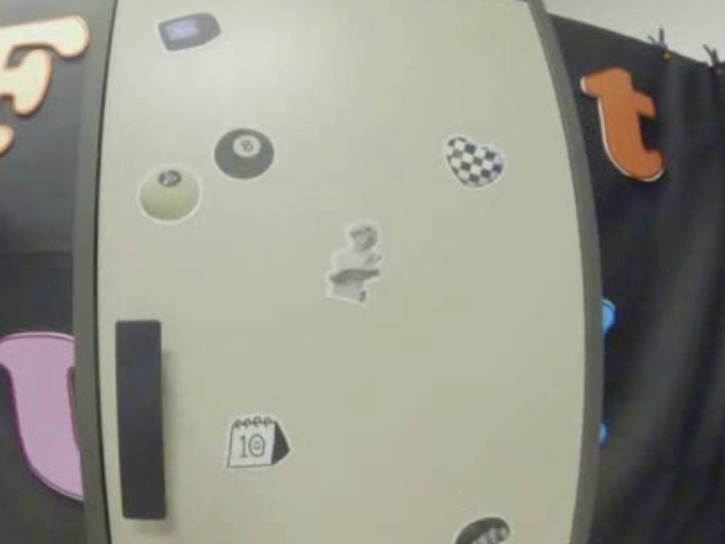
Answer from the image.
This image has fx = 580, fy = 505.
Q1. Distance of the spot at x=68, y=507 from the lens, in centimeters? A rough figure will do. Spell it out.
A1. seventy-three centimetres

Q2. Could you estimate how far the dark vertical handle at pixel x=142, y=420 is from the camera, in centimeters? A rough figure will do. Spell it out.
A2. twenty-nine centimetres

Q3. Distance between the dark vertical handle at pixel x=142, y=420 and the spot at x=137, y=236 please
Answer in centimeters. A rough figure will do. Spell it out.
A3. twelve centimetres

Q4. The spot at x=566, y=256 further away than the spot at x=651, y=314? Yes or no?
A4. no

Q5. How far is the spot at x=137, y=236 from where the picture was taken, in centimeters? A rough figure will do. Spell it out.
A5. thirty-two centimetres

